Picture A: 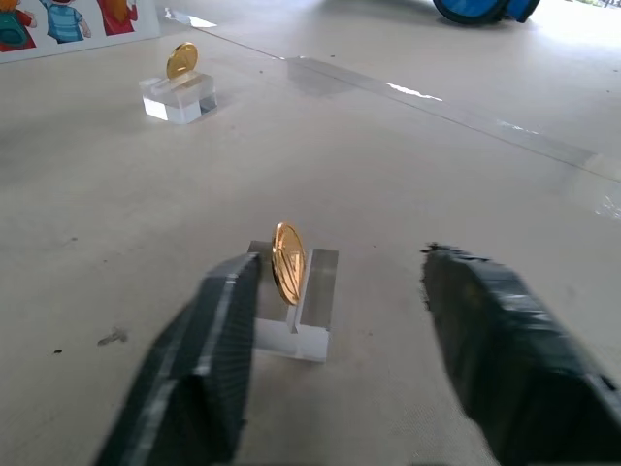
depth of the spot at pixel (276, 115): 23 cm
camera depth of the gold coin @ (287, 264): 12 cm
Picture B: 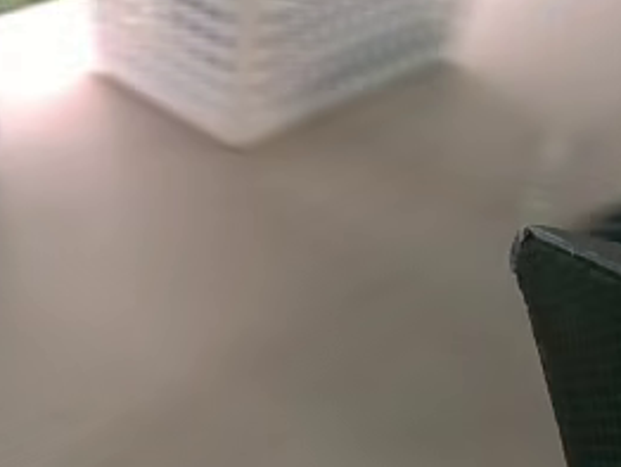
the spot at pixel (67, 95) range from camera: 58 cm
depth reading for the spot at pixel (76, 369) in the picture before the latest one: 11 cm
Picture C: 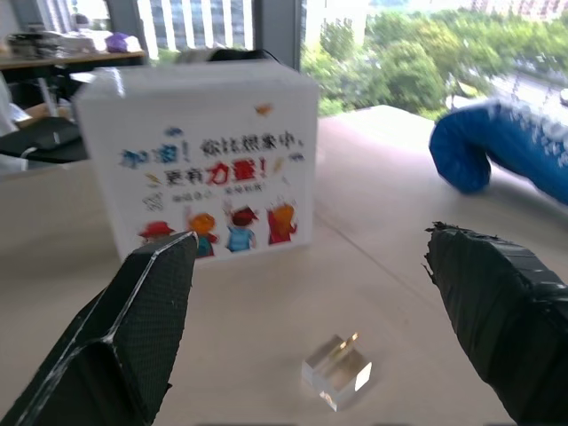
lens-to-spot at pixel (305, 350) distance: 23 cm
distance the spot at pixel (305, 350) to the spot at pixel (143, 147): 18 cm
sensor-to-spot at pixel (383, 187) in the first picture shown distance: 18 cm
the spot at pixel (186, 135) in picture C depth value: 25 cm
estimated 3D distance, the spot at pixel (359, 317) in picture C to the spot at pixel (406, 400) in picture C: 7 cm
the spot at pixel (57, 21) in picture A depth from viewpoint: 28 cm
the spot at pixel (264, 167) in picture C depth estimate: 28 cm
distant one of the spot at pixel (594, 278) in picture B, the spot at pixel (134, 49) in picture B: the spot at pixel (134, 49) in picture B
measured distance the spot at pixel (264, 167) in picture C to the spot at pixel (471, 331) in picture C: 21 cm
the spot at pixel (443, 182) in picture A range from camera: 18 cm
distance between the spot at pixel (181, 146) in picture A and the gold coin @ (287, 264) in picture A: 11 cm
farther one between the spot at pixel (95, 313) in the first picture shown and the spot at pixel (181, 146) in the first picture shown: the spot at pixel (181, 146) in the first picture shown
